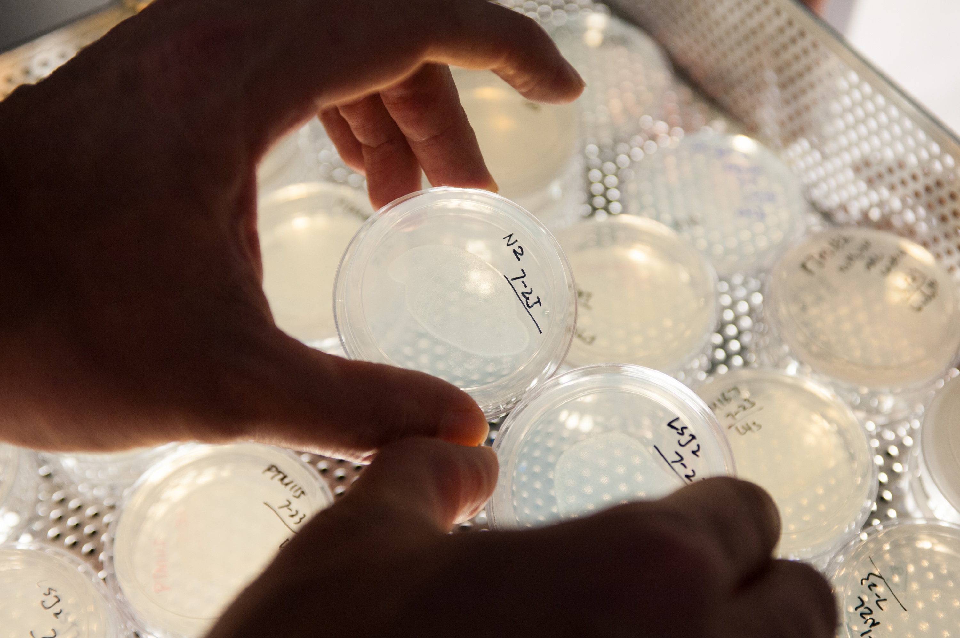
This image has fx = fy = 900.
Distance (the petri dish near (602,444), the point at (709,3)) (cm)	16.0
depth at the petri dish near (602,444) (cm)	22.3
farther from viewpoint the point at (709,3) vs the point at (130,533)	point at (709,3)
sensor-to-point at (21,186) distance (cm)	19.5
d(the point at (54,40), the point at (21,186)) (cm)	10.6
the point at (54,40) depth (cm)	27.8
